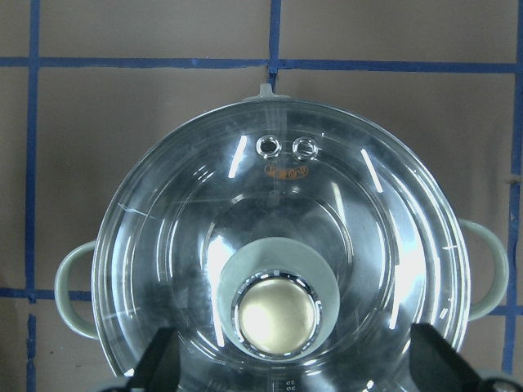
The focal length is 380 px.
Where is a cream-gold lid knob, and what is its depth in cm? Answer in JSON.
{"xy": [277, 317], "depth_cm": 18.3}
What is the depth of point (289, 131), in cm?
25.4
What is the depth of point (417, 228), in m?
0.249
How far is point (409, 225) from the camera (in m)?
0.251
